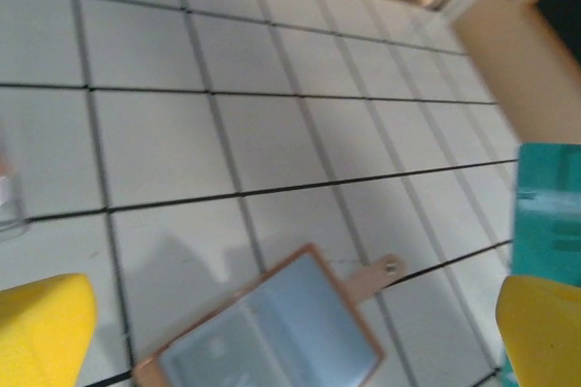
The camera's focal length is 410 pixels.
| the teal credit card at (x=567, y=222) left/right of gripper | right |
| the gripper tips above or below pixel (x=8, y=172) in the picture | below |
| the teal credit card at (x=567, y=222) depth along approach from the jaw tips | 0.042 metres |
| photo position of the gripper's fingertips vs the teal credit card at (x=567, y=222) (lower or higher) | lower |
